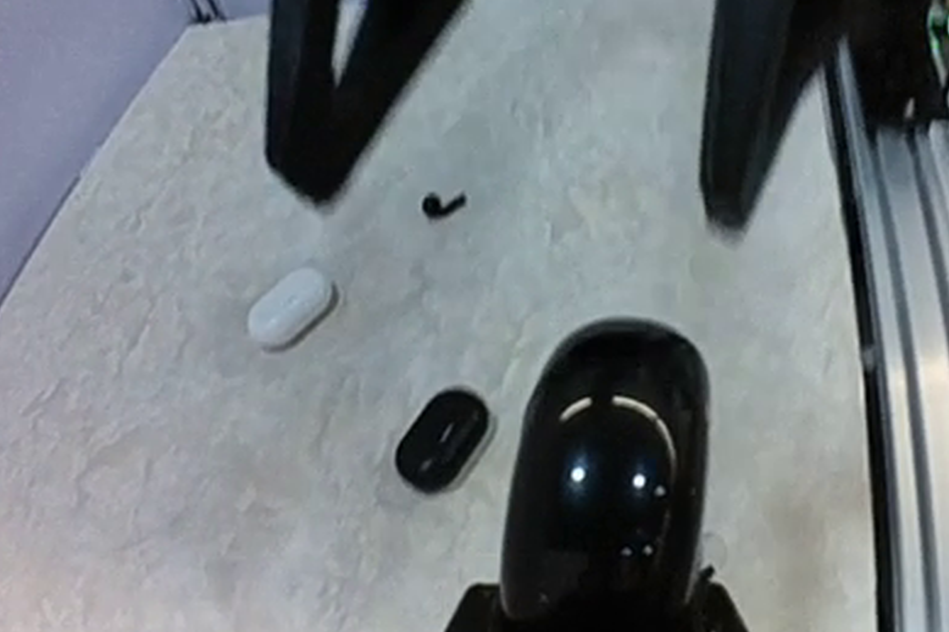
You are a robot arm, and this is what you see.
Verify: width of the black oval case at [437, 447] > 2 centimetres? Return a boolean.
True
